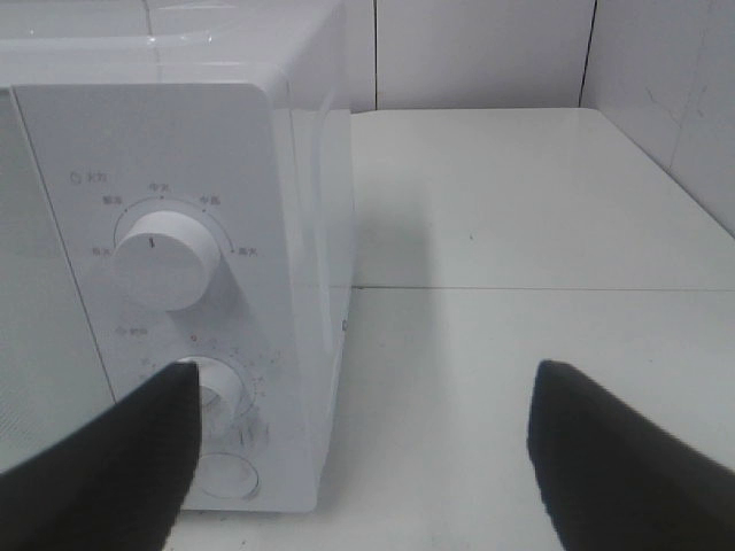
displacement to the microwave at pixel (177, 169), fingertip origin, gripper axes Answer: 70 mm left, 24 mm up and 115 mm forward
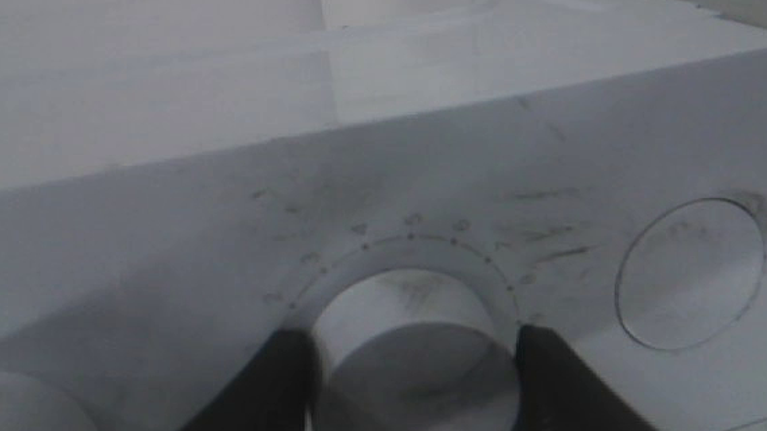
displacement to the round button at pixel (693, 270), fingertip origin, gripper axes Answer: 61 mm right, 8 mm up and 26 mm forward
